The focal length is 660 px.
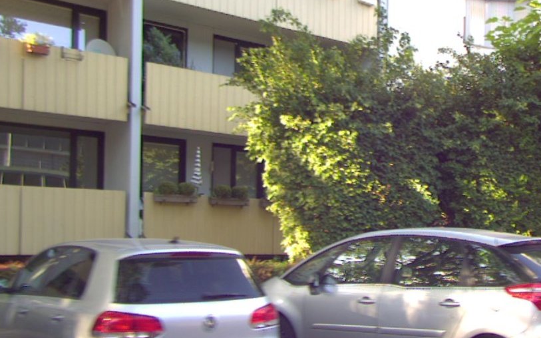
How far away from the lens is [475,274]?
19.9 ft

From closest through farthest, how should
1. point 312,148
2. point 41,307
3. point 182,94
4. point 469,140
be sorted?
point 41,307
point 312,148
point 469,140
point 182,94

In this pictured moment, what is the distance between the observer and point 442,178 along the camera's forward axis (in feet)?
41.1

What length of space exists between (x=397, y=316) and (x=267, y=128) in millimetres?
6002

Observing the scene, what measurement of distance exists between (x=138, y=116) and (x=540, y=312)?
12659 mm

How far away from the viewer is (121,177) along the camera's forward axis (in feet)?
48.8

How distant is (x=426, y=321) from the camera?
6.23 metres

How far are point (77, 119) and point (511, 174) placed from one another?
9.91 meters

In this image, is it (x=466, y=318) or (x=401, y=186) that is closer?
(x=466, y=318)

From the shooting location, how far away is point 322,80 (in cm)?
1155

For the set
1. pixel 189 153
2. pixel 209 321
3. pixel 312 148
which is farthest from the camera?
pixel 189 153

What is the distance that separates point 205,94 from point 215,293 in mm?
10912

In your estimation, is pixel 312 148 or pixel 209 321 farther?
pixel 312 148

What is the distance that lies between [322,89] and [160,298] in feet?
23.8

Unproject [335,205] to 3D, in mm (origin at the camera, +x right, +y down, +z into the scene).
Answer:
(1128, 617, 11303)

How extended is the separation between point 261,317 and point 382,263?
1.86m

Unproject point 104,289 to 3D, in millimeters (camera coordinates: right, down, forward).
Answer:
(-1198, 849, 4904)

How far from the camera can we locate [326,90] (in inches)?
456

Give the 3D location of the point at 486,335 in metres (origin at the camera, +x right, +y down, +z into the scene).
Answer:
(2.05, 1.51, 5.93)

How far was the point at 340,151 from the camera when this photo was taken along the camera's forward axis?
11.4m

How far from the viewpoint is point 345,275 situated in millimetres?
7014

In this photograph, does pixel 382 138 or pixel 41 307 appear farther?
pixel 382 138

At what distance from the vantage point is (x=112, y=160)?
15.5m
